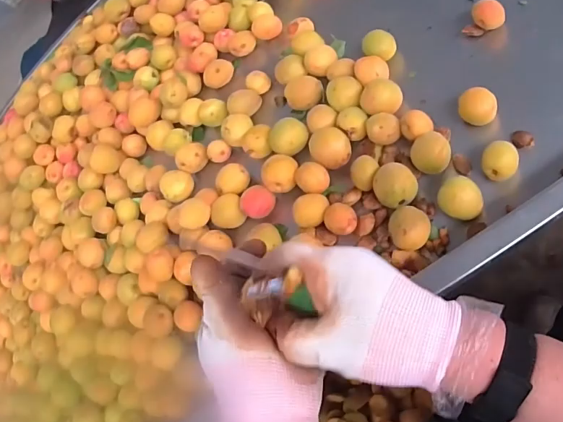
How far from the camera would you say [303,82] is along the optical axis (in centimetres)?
54.6

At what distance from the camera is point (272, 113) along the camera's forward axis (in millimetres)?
603

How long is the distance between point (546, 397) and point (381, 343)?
4.10 inches

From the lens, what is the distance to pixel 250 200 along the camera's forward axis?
522mm

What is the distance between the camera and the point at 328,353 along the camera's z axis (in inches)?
9.62

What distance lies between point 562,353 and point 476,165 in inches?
10.09

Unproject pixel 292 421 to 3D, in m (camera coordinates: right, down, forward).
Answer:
(0.005, 0.129, 0.252)

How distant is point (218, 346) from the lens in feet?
0.86

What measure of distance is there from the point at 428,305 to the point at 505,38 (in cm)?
39.4

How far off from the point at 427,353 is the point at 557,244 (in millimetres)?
609

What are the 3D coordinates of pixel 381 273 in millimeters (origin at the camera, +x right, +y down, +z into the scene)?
(59, 36, 254)

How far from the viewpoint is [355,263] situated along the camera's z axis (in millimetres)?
251

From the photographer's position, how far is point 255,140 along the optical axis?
0.55m

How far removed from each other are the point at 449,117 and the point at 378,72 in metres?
0.10

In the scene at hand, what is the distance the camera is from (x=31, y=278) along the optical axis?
0.65 m

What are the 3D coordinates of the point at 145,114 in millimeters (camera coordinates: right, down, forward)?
(-203, -150, 640)

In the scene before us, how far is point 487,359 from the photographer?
8.63 inches

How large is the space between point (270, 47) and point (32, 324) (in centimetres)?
58.0
